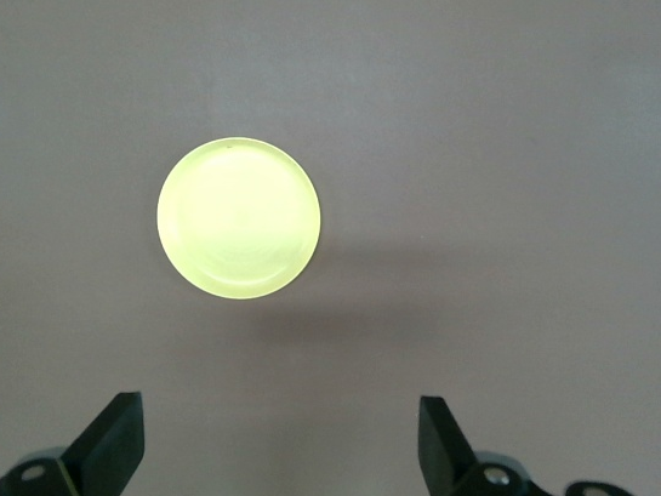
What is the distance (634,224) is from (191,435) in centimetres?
60.4

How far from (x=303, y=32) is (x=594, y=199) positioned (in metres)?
0.395

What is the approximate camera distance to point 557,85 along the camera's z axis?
0.543m

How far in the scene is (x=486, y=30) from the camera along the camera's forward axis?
53.0cm

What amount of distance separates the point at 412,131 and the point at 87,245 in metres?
0.407

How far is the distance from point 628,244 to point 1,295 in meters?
0.762

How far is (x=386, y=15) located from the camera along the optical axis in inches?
20.56

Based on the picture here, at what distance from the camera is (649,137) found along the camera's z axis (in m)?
0.556

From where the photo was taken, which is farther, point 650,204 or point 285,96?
point 650,204

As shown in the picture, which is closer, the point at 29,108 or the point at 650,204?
the point at 29,108

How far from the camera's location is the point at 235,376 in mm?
581

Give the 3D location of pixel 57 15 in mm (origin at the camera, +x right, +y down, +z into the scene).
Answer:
(-307, -262, 506)

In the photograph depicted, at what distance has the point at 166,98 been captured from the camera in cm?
52.7

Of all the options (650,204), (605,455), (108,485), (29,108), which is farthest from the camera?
(605,455)

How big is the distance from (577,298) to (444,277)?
6.62 inches

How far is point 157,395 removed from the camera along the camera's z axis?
58.1cm

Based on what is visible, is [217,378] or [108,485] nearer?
[108,485]

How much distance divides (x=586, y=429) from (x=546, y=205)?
0.961ft

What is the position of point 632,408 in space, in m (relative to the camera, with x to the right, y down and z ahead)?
(0.382, 0.202, 0.606)

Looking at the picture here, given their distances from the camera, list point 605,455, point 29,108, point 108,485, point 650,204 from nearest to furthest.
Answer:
point 108,485 → point 29,108 → point 650,204 → point 605,455

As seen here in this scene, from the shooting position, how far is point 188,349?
0.573 m

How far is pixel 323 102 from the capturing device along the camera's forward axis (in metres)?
0.535

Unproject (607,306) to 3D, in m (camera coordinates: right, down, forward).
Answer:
(0.340, 0.071, 0.586)
